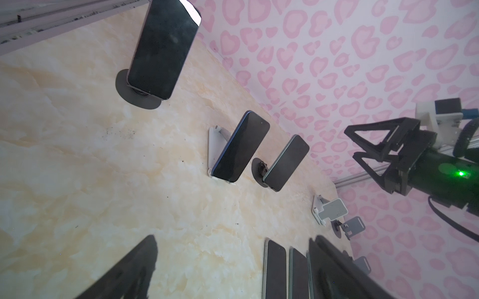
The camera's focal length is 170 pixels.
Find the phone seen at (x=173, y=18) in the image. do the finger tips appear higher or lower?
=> lower
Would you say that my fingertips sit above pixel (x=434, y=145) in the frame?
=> no
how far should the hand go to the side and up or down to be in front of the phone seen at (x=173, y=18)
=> 8.5 centimetres to the left, then 14.0 centimetres up
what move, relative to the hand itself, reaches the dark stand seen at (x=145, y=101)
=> 16.7 centimetres to the left, then 2.0 centimetres up, then 27.4 centimetres forward
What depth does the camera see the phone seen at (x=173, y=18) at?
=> approx. 25.2 centimetres
